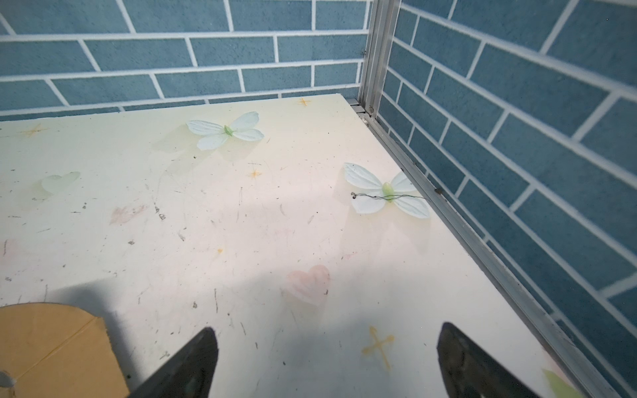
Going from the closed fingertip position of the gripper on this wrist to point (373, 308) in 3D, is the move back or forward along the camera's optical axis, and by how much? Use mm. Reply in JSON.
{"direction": "forward", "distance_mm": 85}

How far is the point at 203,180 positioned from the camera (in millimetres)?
261

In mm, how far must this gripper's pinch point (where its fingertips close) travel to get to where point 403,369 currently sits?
97

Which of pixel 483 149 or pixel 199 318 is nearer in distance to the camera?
pixel 199 318

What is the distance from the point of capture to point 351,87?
450 millimetres

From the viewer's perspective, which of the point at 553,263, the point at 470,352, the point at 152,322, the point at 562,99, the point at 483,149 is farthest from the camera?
the point at 483,149

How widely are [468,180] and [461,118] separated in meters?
0.07

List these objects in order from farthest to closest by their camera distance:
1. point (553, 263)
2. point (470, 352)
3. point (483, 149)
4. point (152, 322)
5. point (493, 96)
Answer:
point (483, 149)
point (493, 96)
point (553, 263)
point (152, 322)
point (470, 352)

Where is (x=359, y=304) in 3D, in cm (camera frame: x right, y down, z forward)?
(2.8, 7.2, 18.0)

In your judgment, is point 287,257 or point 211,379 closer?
point 211,379

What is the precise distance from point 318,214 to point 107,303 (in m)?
0.18

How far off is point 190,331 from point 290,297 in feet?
0.24

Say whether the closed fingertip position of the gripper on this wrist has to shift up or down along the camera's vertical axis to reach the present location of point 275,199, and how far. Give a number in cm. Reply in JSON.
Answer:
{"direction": "up", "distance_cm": 6.0}

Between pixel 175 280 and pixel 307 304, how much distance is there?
110mm

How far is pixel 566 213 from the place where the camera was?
0.20 meters

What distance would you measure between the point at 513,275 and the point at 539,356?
4.62 inches

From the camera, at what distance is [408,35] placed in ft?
1.14

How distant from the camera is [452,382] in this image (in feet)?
0.27

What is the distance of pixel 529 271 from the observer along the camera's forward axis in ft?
0.80

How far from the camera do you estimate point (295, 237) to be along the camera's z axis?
0.22 metres

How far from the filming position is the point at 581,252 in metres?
0.20

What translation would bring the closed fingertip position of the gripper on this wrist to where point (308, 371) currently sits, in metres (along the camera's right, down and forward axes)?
(-0.010, 0.051, 0.055)

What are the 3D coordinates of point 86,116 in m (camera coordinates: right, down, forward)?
(-0.353, -0.129, 0.334)

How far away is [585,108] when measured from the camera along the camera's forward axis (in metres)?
0.18

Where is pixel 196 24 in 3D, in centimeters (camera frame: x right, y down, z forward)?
(-17.9, -24.3, 31.5)

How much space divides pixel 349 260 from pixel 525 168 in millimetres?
199

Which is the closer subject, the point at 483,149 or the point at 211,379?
the point at 211,379
